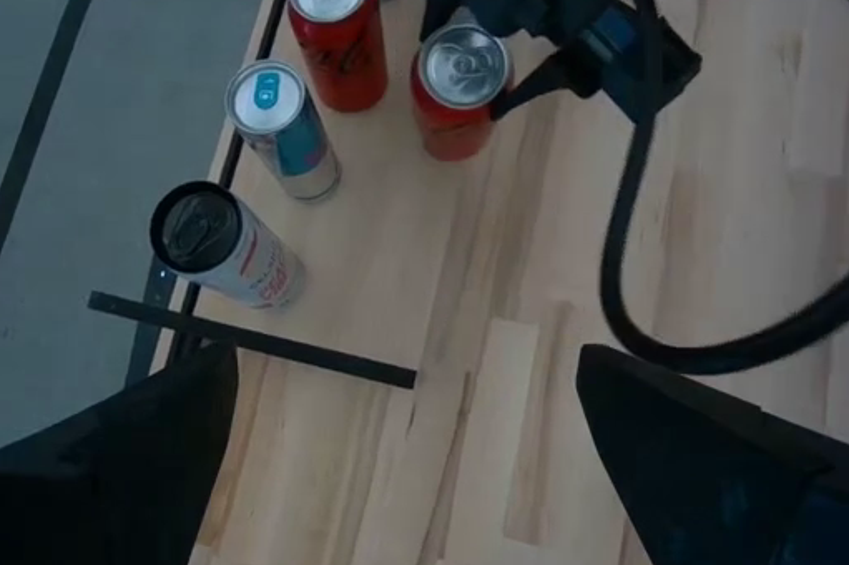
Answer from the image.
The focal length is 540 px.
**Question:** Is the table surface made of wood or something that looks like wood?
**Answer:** Yes, it is.

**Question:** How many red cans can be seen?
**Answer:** Two

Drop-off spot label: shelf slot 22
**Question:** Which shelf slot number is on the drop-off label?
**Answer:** Slot 22

**Question:** Is the blue can at column 281, row 125 positioned to the left or right of the gripper in this frame?
**Answer:** Left

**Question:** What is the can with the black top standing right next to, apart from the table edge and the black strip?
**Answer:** The can with the blue tab

**Question:** How far in front of the tool tip does the blue can at column 281, row 125 sit along the tool axis, ignoring sideways offset (centimeters)?
**Answer:** 25.0 cm

